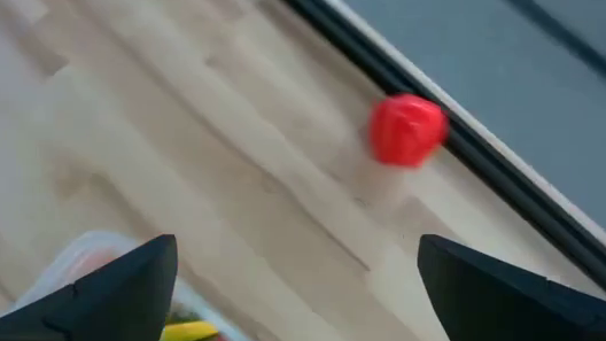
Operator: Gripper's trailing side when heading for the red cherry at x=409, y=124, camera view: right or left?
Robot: Left
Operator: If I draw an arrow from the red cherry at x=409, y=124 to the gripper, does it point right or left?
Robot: Left
